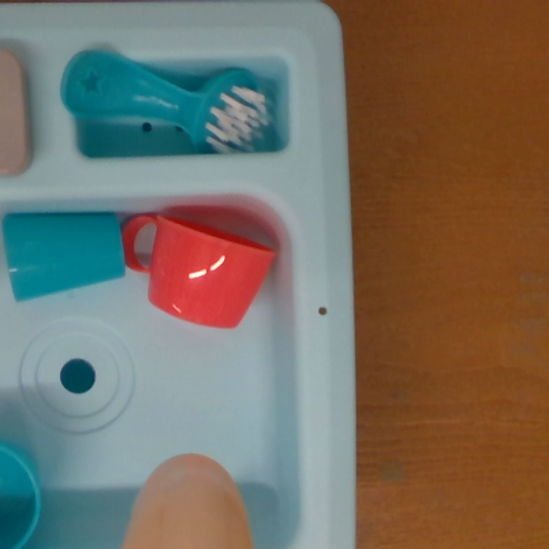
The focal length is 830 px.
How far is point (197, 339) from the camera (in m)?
0.42
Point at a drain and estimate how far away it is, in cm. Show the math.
Position in the image: (78, 376)
Opposite edges: (65, 363), (90, 388)
Span in the image = √((90 − 65)² + (388 − 363)²) = 35 px
Real span ≈ 1.8 cm
Depth = focal length × real span / span in the image = 830 × 1.8 / 35 = 42.7 cm
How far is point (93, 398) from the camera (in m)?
0.42
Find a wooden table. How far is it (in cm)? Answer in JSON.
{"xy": [477, 328], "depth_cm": 46.7}
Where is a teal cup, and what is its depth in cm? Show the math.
Position in the image: (63, 254)
Opposite edges: (7, 258), (121, 242)
Span in the image = √((121 − 7)² + (258 − 242)²) = 115 px
Real span ≈ 5.3 cm
Depth = focal length × real span / span in the image = 830 × 5.3 / 115 = 38.3 cm
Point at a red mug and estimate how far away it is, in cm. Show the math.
Position in the image: (206, 268)
Opposite edges: (177, 318), (204, 227)
Span in the image = √((204 − 177)² + (318 − 227)²) = 95 px
Real span ≈ 4.4 cm
Depth = focal length × real span / span in the image = 830 × 4.4 / 95 = 38.4 cm
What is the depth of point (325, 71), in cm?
35.8
